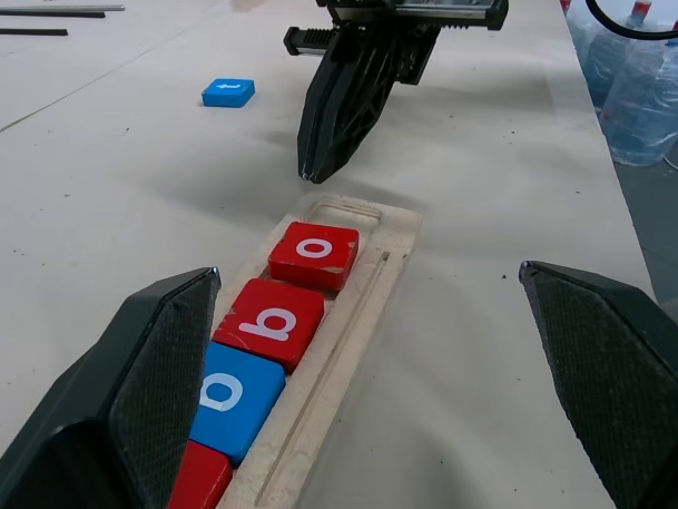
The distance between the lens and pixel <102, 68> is 39.1 cm.
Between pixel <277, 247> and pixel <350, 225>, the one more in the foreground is pixel <277, 247>.
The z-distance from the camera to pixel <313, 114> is 19.9 cm.
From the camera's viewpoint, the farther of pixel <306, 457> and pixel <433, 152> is pixel <433, 152>.
